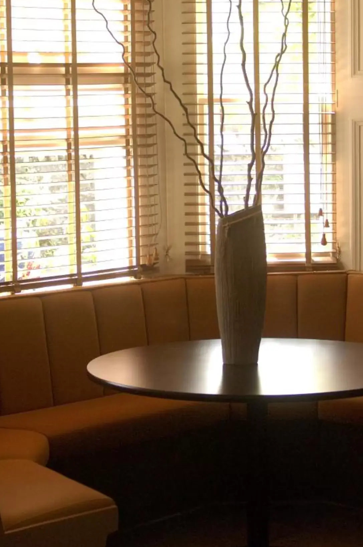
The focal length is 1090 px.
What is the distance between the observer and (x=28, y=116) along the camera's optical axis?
442 centimetres

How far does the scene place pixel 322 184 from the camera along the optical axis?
492 cm

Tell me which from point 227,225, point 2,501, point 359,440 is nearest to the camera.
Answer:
point 2,501

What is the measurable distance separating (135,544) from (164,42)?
2198 millimetres

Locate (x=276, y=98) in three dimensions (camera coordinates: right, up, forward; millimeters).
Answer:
(422, 782, 4822)

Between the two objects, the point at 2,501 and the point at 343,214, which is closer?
the point at 2,501

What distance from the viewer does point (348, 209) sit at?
4892 mm

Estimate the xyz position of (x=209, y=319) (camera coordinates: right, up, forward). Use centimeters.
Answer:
(12, -19, 457)

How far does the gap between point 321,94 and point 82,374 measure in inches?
67.0

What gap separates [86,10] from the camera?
4.55m

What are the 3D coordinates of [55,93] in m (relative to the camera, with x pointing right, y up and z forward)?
(-0.52, 0.75, 4.50)

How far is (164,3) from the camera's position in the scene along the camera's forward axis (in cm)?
484

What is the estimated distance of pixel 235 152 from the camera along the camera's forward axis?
15.9 feet

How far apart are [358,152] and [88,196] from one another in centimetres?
123

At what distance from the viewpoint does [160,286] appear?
179 inches

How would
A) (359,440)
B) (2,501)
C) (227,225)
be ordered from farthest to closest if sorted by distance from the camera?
(359,440)
(227,225)
(2,501)

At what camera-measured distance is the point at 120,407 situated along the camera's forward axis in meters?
4.06

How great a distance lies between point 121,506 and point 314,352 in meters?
0.96

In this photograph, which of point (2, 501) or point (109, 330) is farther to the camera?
point (109, 330)

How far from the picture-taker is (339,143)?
4910 millimetres

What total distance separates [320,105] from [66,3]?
123 centimetres

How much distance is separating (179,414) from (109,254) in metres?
0.95

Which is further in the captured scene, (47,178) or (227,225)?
(47,178)
